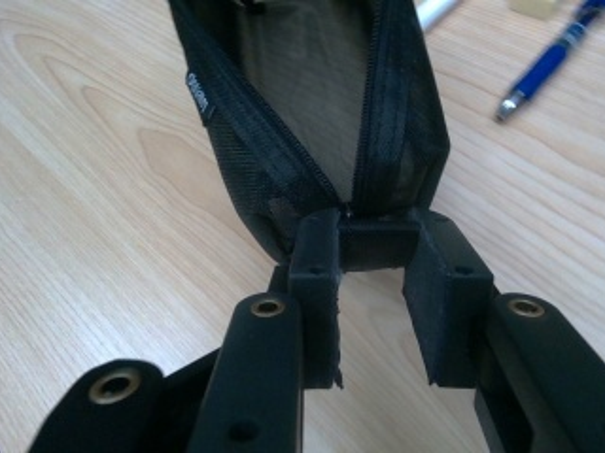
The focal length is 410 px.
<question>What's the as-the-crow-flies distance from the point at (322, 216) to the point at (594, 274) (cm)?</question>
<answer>~12.1 centimetres</answer>
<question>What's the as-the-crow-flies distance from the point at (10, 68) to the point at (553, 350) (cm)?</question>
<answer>~33.2 centimetres</answer>
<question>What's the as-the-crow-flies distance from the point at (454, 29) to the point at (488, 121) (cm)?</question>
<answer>~7.2 centimetres</answer>
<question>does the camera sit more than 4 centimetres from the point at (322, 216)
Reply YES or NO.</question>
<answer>YES.</answer>
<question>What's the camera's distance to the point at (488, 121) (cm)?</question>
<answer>Roughly 19.3 centimetres from the viewpoint.</answer>
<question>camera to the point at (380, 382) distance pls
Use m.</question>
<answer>I'd say 0.144 metres.</answer>
